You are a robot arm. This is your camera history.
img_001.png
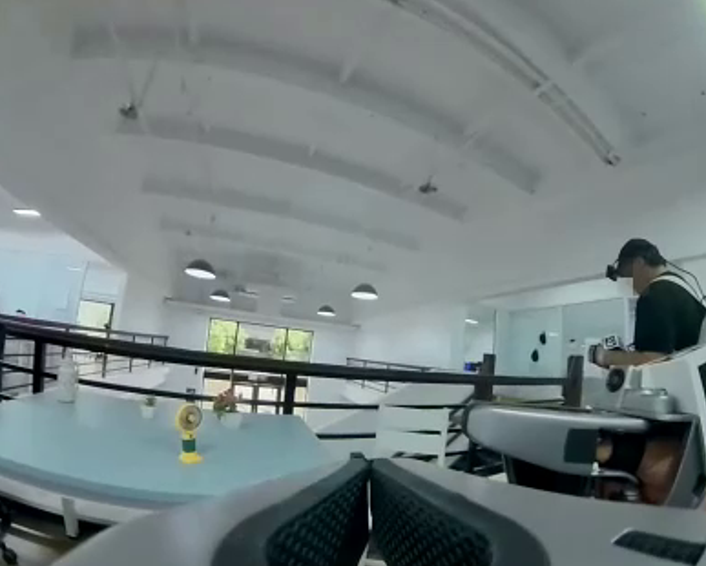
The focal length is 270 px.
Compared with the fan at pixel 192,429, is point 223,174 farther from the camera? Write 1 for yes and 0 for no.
1
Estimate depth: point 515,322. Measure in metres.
5.24 metres.
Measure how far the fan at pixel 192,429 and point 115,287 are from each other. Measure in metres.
5.53 metres.
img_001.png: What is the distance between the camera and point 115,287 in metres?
4.35 metres.
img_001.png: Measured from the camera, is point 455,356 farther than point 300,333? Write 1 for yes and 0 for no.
0
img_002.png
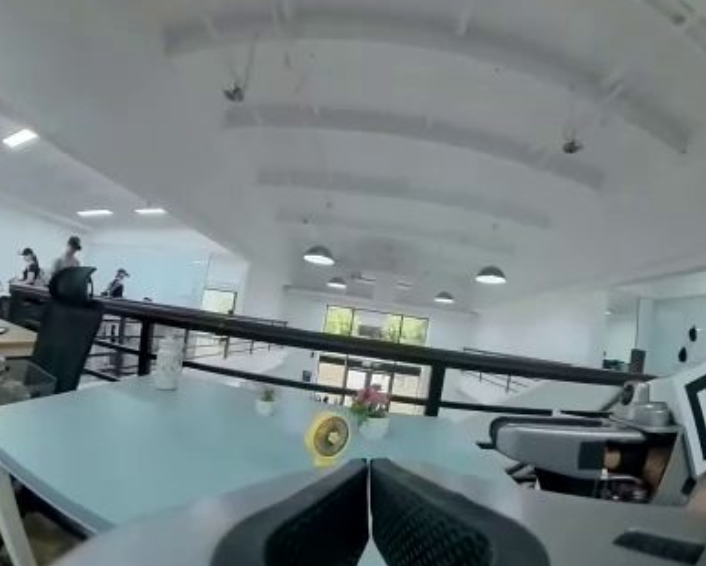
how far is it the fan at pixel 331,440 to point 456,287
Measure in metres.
6.65 metres.
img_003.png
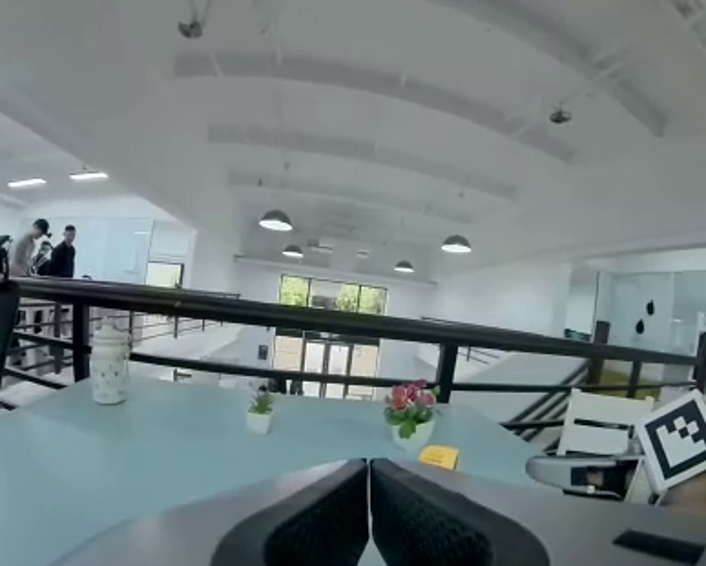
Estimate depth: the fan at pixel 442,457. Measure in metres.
0.23 metres.
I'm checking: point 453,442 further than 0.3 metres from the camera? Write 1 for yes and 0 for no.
1
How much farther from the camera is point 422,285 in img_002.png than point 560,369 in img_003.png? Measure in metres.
3.98 metres.
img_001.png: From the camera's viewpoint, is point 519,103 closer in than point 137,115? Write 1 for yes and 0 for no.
0
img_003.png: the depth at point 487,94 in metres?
2.79 metres.
